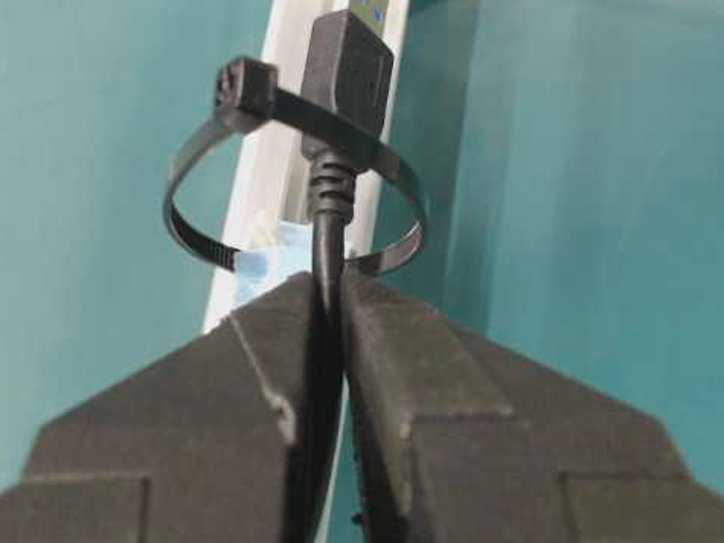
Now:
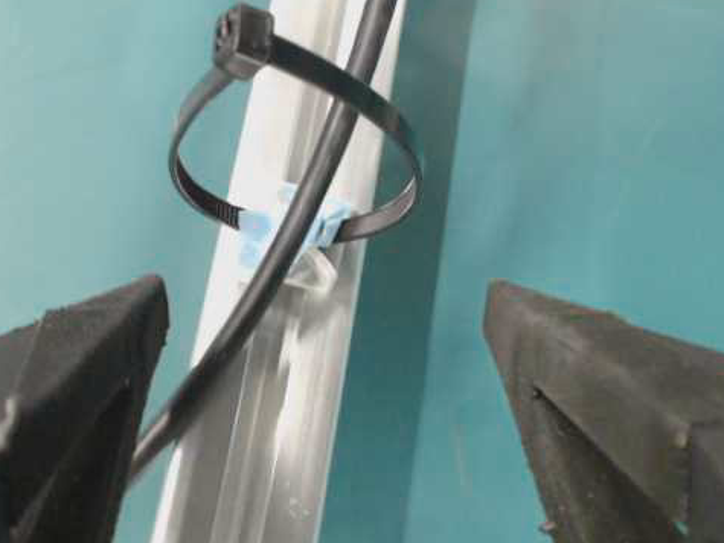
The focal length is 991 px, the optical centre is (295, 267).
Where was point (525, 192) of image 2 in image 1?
[527, 221]
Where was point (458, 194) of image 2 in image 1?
[459, 223]
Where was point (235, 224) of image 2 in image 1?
[230, 267]
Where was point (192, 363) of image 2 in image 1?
hidden
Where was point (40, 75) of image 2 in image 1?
[36, 105]
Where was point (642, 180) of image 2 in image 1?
[646, 207]
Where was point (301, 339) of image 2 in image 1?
hidden
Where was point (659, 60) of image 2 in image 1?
[663, 83]
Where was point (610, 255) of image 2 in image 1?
[614, 284]
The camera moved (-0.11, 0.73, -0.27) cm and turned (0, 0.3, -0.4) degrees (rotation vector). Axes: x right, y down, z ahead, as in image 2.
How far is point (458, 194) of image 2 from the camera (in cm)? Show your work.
Same point in image 1: (459, 223)
Lens distortion: small
Without the rotation = (459, 223) rotated by (0, -0.3, 0.4) degrees = (454, 224)
Shift in y = 224 - 194 = 30 px
Pixels from centre = 224 - 267 = -43 px
Depth = (focal length * move down - pixels from centre * move ahead) / shift = (991 * 0.73 - (-43) * (-0.27)) / 30 = (723.43 - 11.61) / 30 = 711.82 / 30 = 23.7 cm
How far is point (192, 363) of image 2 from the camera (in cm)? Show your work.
Same point in image 1: hidden, so can't triangulate
Depth by eye: about 20.9 cm
